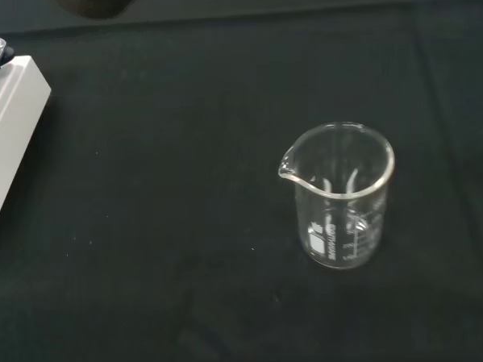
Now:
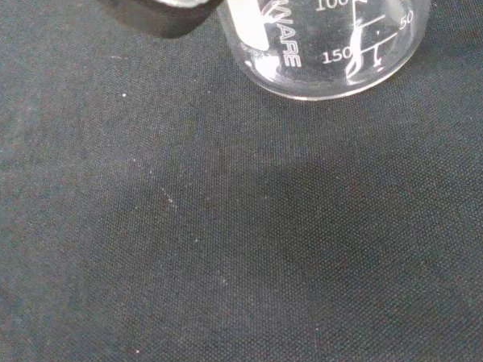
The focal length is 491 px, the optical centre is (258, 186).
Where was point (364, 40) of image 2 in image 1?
[353, 251]
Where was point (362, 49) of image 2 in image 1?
[352, 253]
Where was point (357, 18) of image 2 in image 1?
[352, 246]
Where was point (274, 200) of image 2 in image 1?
[316, 304]
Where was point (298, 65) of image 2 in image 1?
[329, 255]
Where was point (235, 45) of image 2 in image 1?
[306, 243]
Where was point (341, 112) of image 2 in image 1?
[343, 271]
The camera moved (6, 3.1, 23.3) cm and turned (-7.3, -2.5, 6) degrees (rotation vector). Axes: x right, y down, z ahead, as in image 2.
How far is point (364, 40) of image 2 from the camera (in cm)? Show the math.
In image 1: (353, 251)
Lens distortion: small
Corrected for the turn = (353, 251) rotated by (7.3, 2.5, -6) degrees = (378, 177)
Disparity in y = 177 - 40 = 137 px
Pixels from centre = 177 - 186 = -9 px
Depth = (focal length * move down - pixels from centre * move ahead) / disparity = (491 * 3.1 - (-9) * 23.3) / 137 = (1522.1 - (-209.7)) / 137 = 1731.8 / 137 = 12.6 cm
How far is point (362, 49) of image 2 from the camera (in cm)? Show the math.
In image 1: (352, 253)
Lens distortion: small
Corrected for the turn = (352, 253) rotated by (7.3, 2.5, -6) degrees = (377, 179)
Disparity in y = 179 - 49 = 130 px
Pixels from centre = 179 - 186 = -7 px
Depth = (focal length * move down - pixels from centre * move ahead) / disparity = (491 * 3.1 - (-7) * 23.3) / 130 = (1522.1 - (-163.1)) / 130 = 1685.2 / 130 = 13.0 cm
